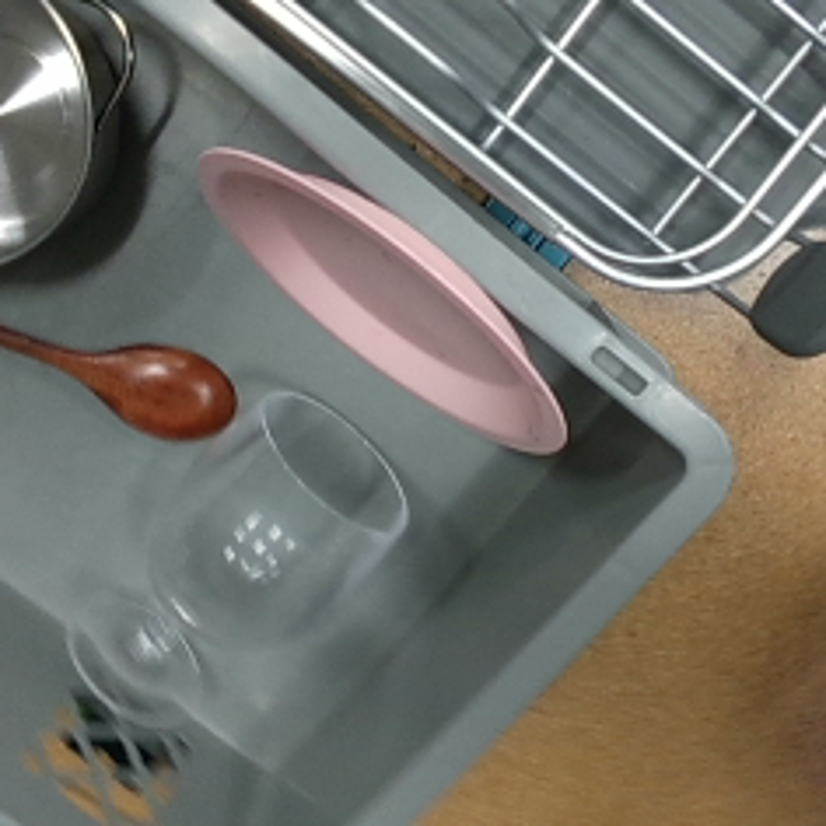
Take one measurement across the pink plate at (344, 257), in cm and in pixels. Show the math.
Physical size ≈ 15.1 cm
Edges: (215, 152), (565, 438)
Size in the image = √((565 - 215)² + (438 - 152)²) = 452 px
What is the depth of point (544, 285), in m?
0.343
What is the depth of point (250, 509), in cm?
41.0
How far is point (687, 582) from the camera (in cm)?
53.9
